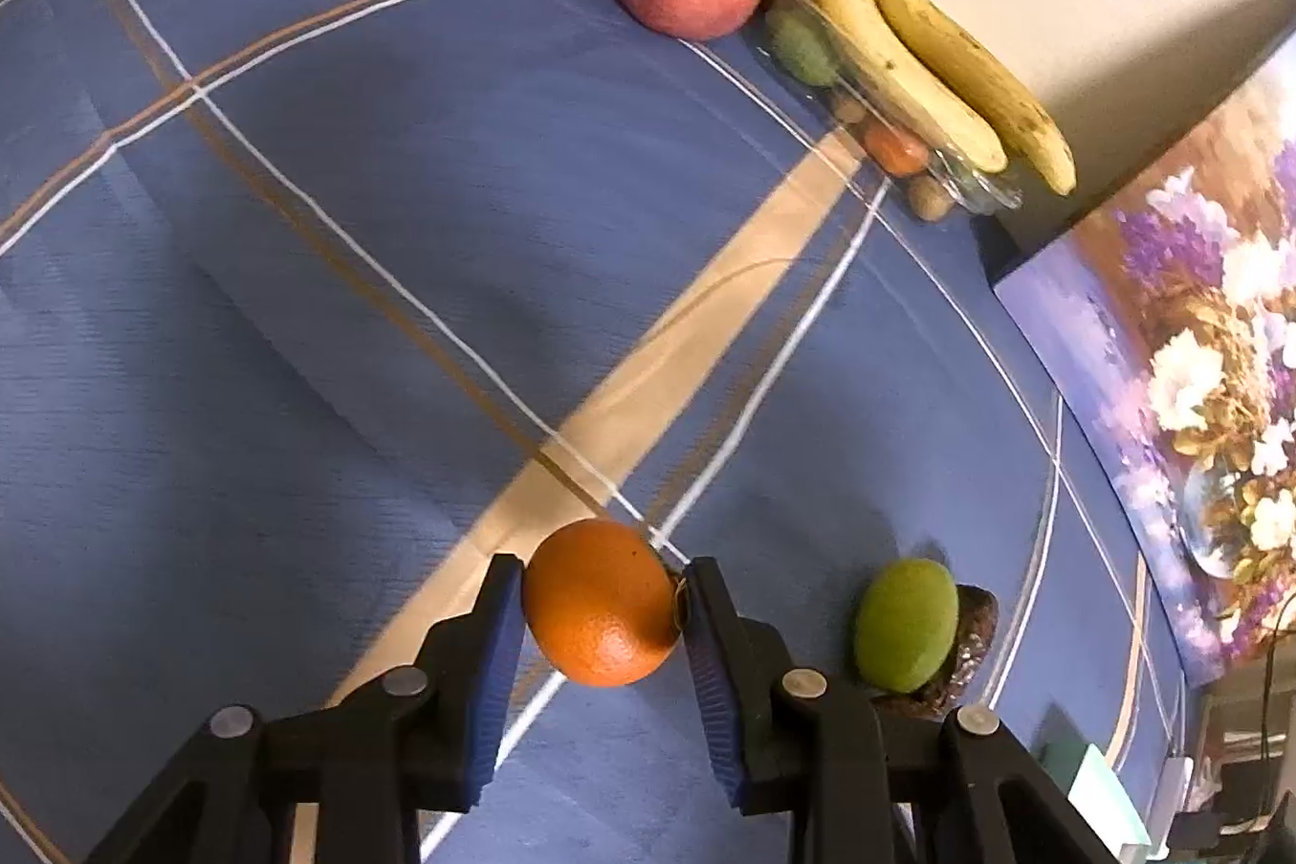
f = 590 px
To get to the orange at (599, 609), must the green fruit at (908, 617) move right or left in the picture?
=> left
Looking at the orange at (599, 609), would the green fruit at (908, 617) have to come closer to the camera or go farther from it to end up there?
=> closer
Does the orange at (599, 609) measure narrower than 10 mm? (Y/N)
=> N
